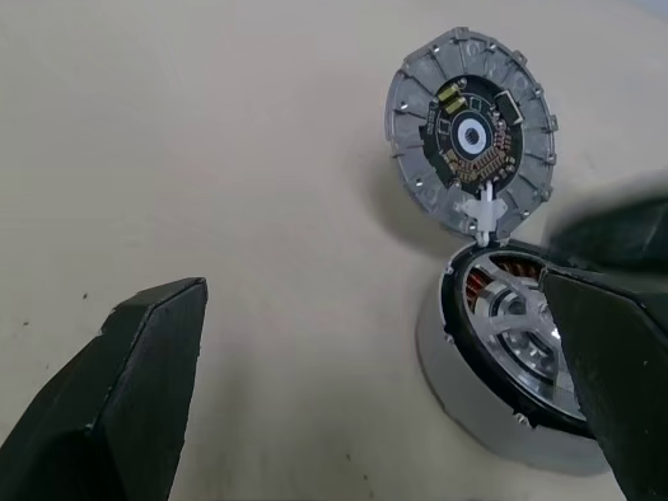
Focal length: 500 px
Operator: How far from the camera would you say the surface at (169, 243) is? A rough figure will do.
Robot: about 19 centimeters
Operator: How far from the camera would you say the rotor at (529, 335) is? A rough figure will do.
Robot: about 18 centimeters
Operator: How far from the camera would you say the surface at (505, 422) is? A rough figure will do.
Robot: about 16 centimeters
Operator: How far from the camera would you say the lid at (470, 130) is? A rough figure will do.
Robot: about 21 centimeters
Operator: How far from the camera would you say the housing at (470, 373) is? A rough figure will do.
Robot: about 17 centimeters
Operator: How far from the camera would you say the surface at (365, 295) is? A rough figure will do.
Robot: about 20 centimeters
